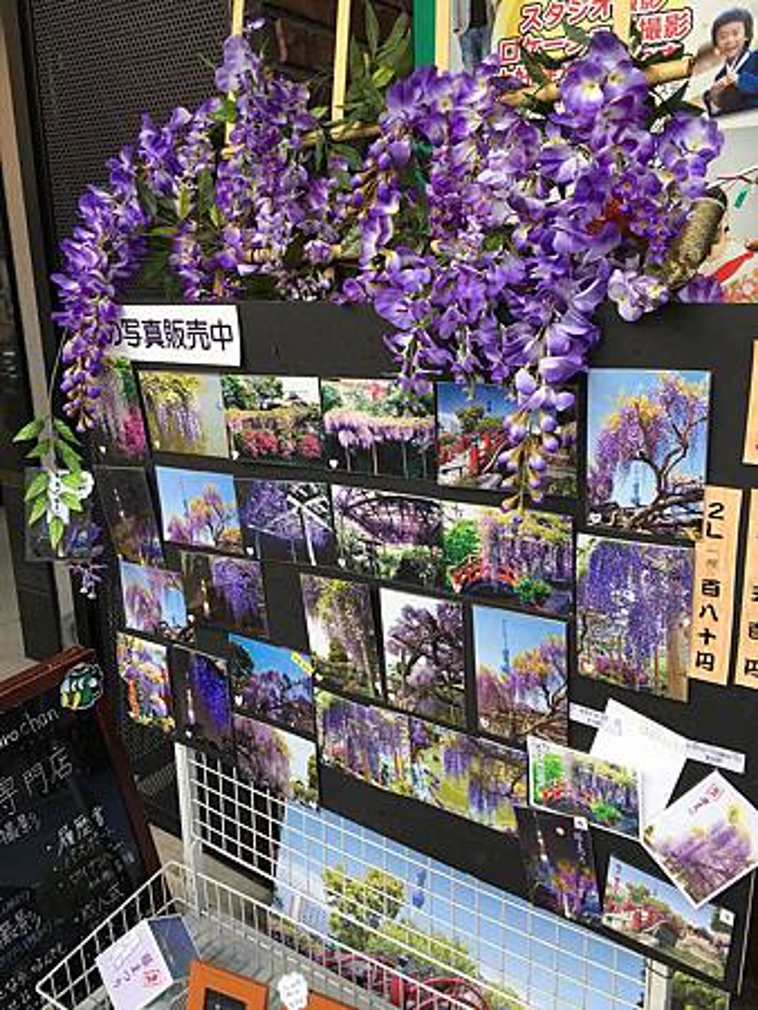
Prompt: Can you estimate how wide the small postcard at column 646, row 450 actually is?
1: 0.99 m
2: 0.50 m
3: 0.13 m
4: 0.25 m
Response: 3

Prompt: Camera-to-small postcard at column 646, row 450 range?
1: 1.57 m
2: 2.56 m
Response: 1

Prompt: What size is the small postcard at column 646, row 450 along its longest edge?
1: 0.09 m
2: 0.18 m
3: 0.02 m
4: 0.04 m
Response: 2

